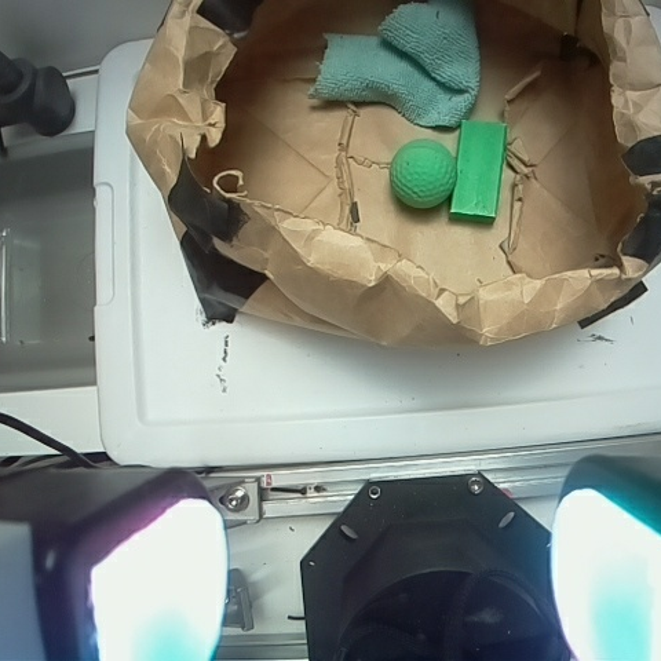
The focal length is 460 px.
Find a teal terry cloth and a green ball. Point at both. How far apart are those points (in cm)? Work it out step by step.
Teal terry cloth: at (413, 64), depth ≈ 27.7 cm
Green ball: at (422, 174), depth ≈ 26.1 cm
Gap in the image plane ≈ 7.6 cm
Depth gap = 27.7 − 26.1 = 1.6 cm
Total distance = √(gap in the image plane² + depth gap²) = √(7.6² + 1.6²) = 7.8 cm
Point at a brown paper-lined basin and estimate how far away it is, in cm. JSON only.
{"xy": [408, 309], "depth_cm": 18.1}
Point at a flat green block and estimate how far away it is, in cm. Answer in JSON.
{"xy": [478, 168], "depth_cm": 27.3}
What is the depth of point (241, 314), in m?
0.288
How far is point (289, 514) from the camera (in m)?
0.286
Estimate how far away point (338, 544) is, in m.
0.260
